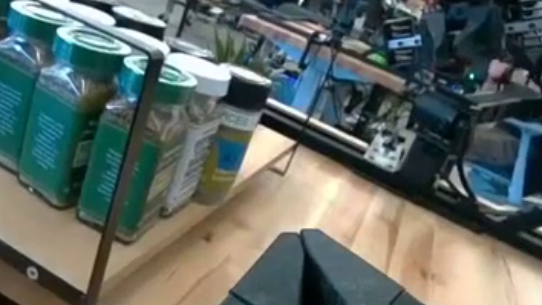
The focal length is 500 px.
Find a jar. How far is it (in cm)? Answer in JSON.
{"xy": [74, 92], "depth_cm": 28.7}
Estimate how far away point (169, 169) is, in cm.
31.9
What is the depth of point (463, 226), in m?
0.717
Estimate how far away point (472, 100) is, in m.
0.654
